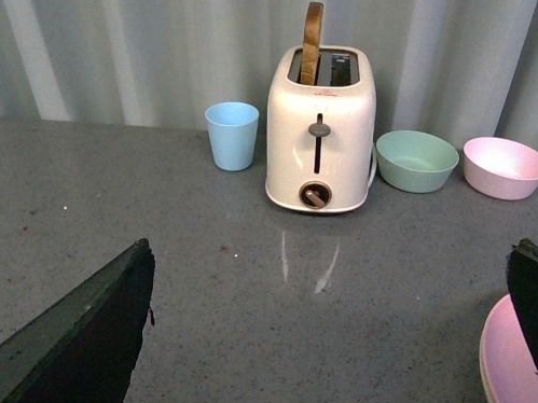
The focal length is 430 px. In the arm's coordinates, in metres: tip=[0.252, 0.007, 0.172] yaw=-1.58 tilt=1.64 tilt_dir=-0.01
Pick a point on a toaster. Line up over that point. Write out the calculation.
Toaster: at (320, 123)
Where the gripper would land: below the picture
Gap right in the picture ≈ 0.027 m
Gap up in the picture ≈ 0.357 m
Picture right, in the arm's axes = (cos(yaw), sin(yaw)) = (cos(-1.58), sin(-1.58)) = (-0.009, -1.000)
Picture up, in the arm's axes = (-sin(yaw), cos(yaw)) = (1.000, -0.009)
Move = gap right * picture right + gap up * picture up = 0.027 * (-0.009, -1.000) + 0.357 * (1.000, -0.009) = (0.357, -0.030) m
New position = tip + move = (0.252, 0.007) + (0.357, -0.030) = (0.609, -0.023) m
Distance to move = sqrt(0.357^2 + (-0.030)^2) = 0.358 m
Lined up already (within 0.02 m)? 0.358 >= 0.02, so no
